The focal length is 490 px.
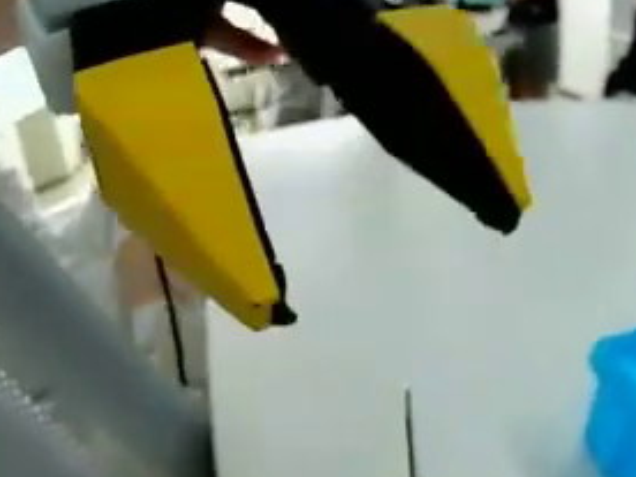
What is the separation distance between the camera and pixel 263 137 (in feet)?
2.291

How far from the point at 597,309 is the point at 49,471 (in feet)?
1.030

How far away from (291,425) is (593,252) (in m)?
0.255

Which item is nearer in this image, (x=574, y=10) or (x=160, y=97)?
(x=160, y=97)

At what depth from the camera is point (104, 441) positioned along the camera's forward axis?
19.9 centimetres

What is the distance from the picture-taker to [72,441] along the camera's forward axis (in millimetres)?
189

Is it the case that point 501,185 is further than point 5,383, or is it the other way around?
point 5,383

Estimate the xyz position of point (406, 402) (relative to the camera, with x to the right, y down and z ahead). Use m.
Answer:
(0.041, 0.078, 0.221)

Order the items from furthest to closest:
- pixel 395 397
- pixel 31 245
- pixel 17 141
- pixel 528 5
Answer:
pixel 17 141, pixel 528 5, pixel 395 397, pixel 31 245

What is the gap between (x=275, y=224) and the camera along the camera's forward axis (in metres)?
0.428

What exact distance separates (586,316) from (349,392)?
0.499 feet

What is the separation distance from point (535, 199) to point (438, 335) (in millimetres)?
217

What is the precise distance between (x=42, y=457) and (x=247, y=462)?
9.7 cm

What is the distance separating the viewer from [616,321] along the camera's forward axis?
253mm

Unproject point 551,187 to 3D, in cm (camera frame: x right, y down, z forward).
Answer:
(22.3, -5.4, 43.5)

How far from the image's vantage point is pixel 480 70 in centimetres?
8.7

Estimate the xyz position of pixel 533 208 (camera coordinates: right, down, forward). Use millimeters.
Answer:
(186, -30, 399)

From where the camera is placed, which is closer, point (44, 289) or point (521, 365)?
point (44, 289)

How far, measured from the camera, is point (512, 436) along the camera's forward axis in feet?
0.644

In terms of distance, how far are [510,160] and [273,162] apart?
520 millimetres

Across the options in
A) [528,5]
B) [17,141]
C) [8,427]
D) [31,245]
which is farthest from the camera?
[17,141]

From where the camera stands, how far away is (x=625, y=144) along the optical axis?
548mm

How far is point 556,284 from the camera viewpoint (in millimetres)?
295
